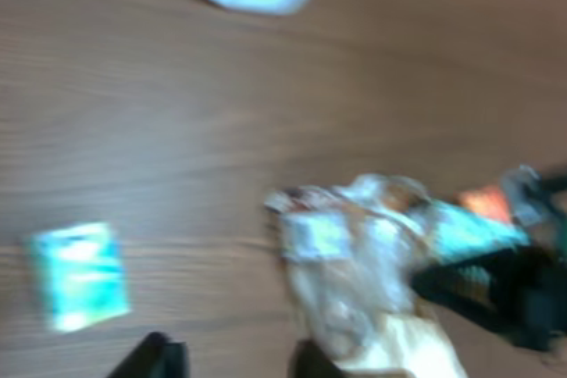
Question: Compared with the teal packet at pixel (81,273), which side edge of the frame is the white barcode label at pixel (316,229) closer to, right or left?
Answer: right

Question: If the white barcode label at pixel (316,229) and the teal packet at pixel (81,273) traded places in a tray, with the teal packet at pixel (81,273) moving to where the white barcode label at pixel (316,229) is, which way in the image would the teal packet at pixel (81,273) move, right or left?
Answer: right

